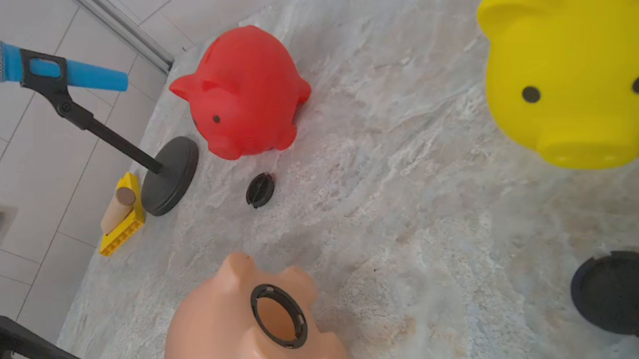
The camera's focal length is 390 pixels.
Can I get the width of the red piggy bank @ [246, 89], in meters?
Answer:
roughly 0.112 meters
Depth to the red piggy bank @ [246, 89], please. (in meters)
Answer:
roughly 0.353 meters
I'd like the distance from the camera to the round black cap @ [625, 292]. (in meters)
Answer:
roughly 0.180 meters
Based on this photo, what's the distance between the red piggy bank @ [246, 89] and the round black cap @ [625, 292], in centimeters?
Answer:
roughly 29.4 centimeters
